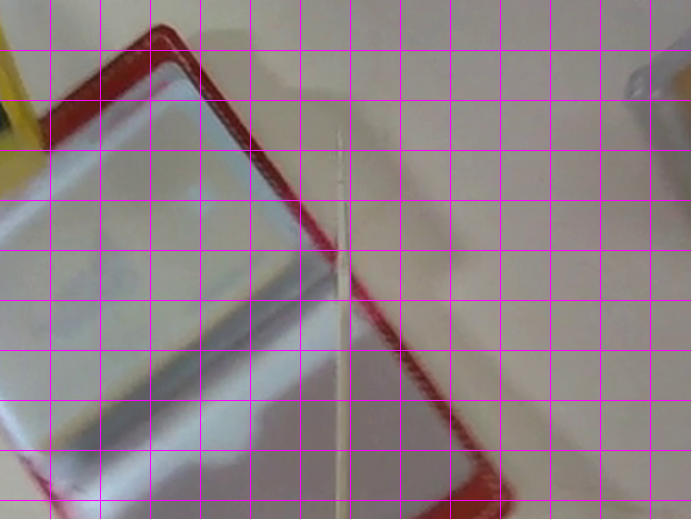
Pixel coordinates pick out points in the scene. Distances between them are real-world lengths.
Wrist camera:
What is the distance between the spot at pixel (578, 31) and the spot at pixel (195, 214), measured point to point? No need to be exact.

Roughly 4 in.

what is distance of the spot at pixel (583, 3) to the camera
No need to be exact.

Roughly 9 in.

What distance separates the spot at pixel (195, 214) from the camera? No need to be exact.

Roughly 9 in.

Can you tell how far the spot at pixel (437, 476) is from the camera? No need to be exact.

Roughly 8 in.

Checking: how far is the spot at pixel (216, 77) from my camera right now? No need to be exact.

Roughly 9 in.

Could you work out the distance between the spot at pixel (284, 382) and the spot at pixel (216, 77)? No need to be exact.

Roughly 3 in.

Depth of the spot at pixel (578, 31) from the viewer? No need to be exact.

Roughly 9 in.

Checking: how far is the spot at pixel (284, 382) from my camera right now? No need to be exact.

Roughly 9 in.

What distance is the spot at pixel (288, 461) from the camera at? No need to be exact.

Roughly 8 in.

